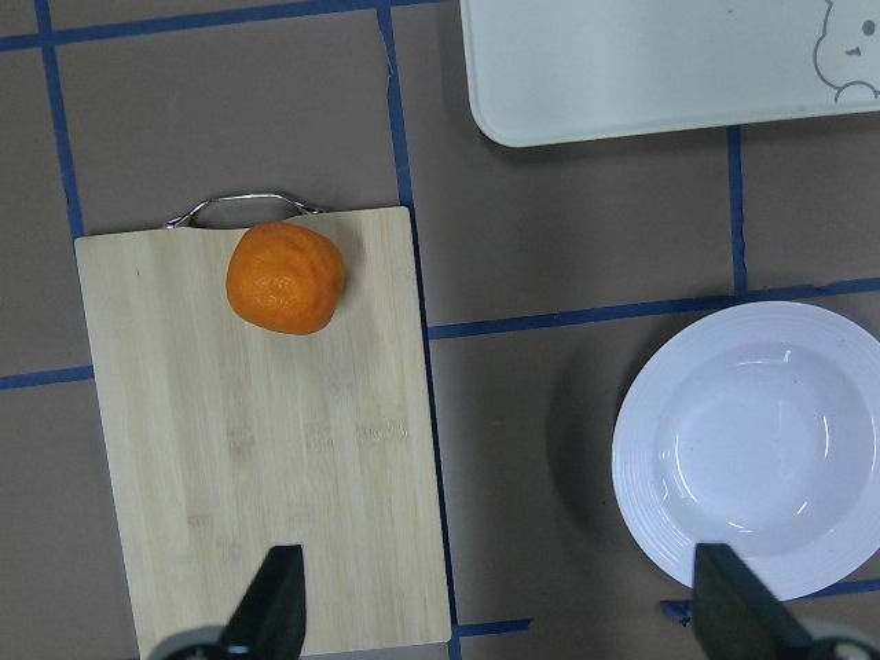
Is the gripper currently to the right of the white round plate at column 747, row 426, so that it must move left?
A) No B) Yes
A)
Up or down, and how much, to bring the fingers in line with the orange in the wrist camera picture?
A) up: 0.067 m B) down: 0.067 m
A)
Where's the orange relative to the claw, left or right?
A) left B) right
A)
What is the depth gap between the gripper fingertips and the white round plate, along the approach direction only?
A) 0.158 m B) 0.315 m
B)
If the end effector travels 0.15 m straight along where it's pointed, does it stop short of the orange?
A) No B) Yes
B)
